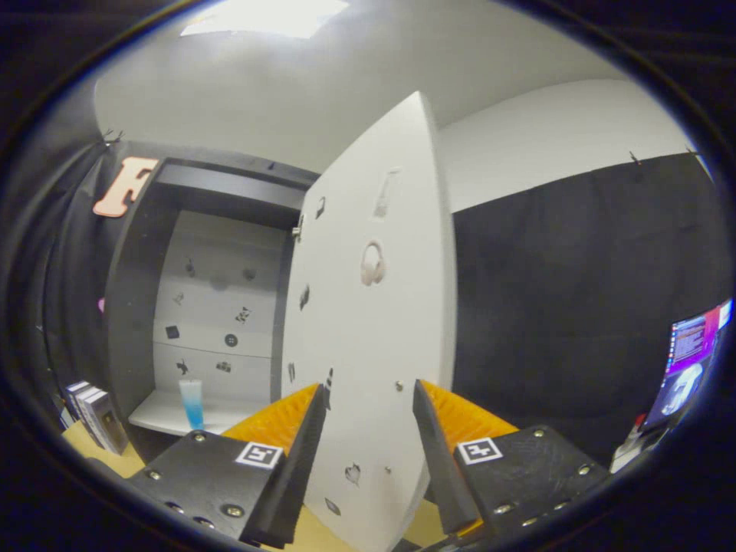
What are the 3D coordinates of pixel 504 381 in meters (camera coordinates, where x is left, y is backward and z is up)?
(-0.528, -0.786, -0.461)

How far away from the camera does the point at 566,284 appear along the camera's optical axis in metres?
0.671

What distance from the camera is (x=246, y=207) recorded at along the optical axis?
63.8 centimetres

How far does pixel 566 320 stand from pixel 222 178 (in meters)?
1.163

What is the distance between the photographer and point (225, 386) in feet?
2.006

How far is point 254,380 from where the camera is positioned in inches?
26.17

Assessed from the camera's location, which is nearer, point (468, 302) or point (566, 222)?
point (566, 222)

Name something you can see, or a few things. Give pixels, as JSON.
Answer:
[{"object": "dark cabinet", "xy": [132, 299]}, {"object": "white cabinet door", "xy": [369, 322]}]

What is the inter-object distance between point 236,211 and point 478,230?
3.234 ft

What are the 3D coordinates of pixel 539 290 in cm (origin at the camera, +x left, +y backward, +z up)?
(-62.2, -76.2, -5.2)

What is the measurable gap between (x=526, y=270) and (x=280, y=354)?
92.9cm

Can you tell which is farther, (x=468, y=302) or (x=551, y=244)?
(x=468, y=302)

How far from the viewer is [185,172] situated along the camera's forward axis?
492 millimetres

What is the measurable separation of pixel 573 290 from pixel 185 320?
1240 mm

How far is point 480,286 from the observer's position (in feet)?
3.278

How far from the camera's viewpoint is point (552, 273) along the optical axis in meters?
0.727

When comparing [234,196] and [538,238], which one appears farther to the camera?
[538,238]

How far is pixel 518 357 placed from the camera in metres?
0.770
